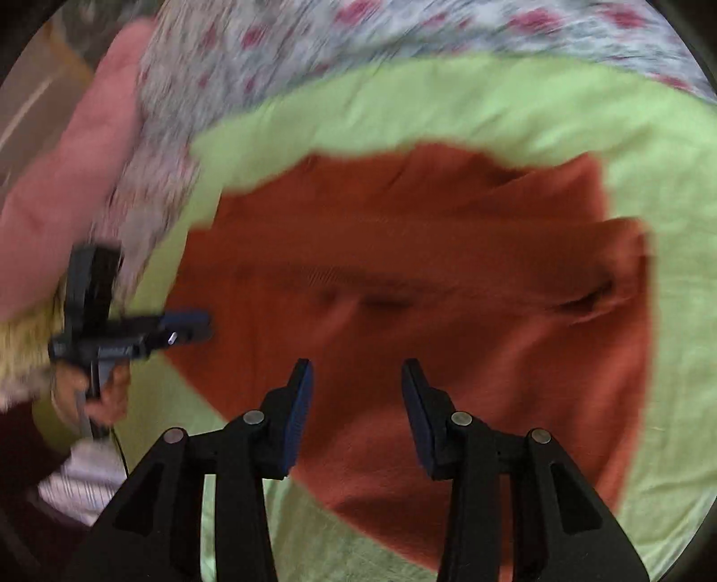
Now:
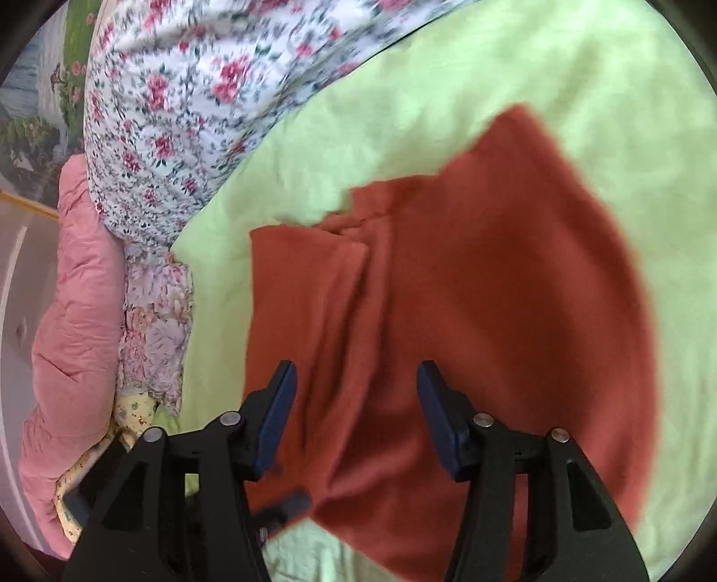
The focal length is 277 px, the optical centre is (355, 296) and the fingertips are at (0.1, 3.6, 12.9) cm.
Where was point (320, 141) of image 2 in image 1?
[404, 95]
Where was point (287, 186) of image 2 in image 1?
[351, 121]
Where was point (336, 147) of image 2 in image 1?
[416, 105]
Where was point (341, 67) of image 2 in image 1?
[454, 48]
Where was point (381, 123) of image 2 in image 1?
[466, 104]
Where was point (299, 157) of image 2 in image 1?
[377, 100]
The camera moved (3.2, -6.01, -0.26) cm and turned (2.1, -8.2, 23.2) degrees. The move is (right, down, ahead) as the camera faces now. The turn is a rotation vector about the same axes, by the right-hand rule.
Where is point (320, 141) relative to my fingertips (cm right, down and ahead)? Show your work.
Same point in image 1: (404, 95)
Lens distortion: too large to triangulate
Depth by eye ≈ 23.5 cm
Right of the camera ≈ -3.4 cm
Down from the camera ≈ -14.9 cm
Offset = (right, down, depth) − fingertips = (-3.4, -14.9, 23.5) − (0.1, 3.6, 12.9) = (-3.5, -18.5, 10.6) cm
Is that point where the fingertips would close? no
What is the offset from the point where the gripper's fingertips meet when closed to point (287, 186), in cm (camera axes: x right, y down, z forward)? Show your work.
Same point in image 1: (351, 121)
Lens distortion: too large to triangulate
Depth by eye ≈ 28.7 cm
Right of the camera ≈ -7.7 cm
Down from the camera ≈ -12.4 cm
Offset = (right, down, depth) − fingertips = (-7.7, -12.4, 28.7) − (0.1, 3.6, 12.9) = (-7.8, -16.0, 15.8) cm
Is that point where the fingertips would close? no
